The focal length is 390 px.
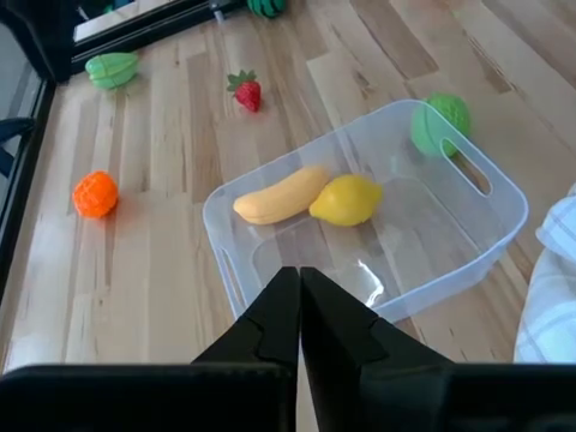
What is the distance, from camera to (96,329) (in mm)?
359

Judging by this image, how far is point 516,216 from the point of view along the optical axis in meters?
0.302

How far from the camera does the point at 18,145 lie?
555 mm

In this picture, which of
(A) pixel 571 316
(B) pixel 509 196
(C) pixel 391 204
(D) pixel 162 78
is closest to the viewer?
(A) pixel 571 316

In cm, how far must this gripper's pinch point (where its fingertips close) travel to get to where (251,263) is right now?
25.0

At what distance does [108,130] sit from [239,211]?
293 mm

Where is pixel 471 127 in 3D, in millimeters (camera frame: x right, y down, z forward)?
(175, -84, 380)

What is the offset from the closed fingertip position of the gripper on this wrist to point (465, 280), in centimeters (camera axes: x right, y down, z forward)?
(12.3, 2.6, 17.7)

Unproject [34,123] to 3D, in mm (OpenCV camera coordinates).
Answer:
(-379, -139, 558)

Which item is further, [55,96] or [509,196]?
[55,96]

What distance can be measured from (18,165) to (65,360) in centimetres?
31.9

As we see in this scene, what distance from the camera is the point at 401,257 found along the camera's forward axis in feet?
1.055

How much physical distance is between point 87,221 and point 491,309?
419 mm

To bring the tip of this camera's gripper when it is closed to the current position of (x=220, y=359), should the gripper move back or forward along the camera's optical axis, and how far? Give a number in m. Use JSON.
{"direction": "back", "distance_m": 0.053}

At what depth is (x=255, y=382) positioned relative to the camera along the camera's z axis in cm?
3.4

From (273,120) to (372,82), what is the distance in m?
0.122

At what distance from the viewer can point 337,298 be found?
83 millimetres

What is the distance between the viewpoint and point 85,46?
0.664 metres

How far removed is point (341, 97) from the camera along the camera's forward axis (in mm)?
451

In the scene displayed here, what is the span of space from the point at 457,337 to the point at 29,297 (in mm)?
419

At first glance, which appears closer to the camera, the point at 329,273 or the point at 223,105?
the point at 329,273

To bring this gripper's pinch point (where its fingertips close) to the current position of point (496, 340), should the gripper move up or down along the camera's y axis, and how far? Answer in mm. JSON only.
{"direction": "down", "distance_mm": 63}

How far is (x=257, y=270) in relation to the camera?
0.350m

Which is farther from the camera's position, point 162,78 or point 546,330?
point 162,78

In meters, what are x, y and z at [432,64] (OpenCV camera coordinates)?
(0.161, -0.170, 0.442)

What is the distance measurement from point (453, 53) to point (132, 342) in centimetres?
45.0

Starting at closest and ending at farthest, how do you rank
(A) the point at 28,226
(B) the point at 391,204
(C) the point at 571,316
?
(C) the point at 571,316 < (B) the point at 391,204 < (A) the point at 28,226
